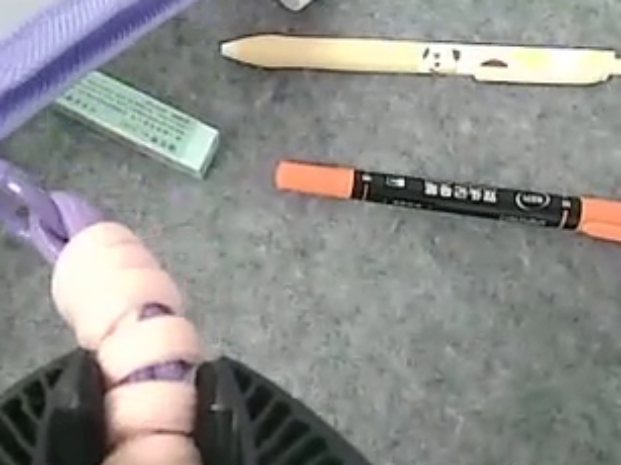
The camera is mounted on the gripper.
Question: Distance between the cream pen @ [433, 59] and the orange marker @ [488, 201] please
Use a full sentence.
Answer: The orange marker @ [488, 201] lies at a distance from the cream pen @ [433, 59] of about 5.5 centimeters.

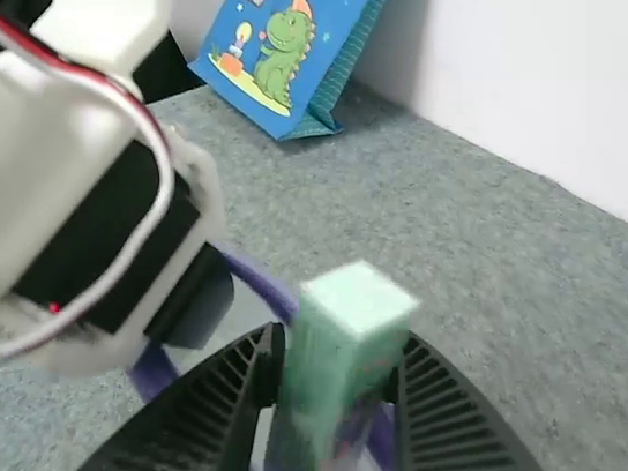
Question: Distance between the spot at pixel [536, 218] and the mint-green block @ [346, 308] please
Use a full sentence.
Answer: The mint-green block @ [346, 308] lies at a distance from the spot at pixel [536, 218] of about 39.1 centimeters.

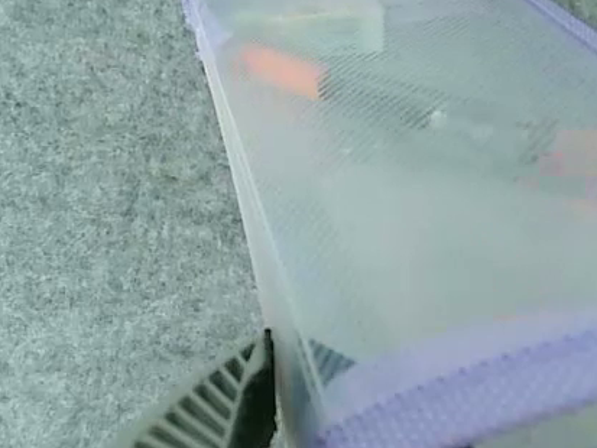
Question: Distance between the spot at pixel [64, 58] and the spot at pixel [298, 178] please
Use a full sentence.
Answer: The spot at pixel [298, 178] lies at a distance from the spot at pixel [64, 58] of about 14.4 centimeters.

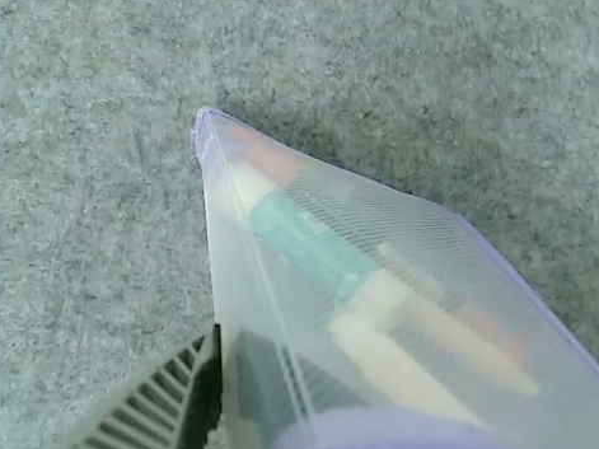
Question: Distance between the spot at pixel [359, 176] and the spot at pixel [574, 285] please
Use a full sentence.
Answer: The spot at pixel [574, 285] lies at a distance from the spot at pixel [359, 176] of about 12.7 centimeters.

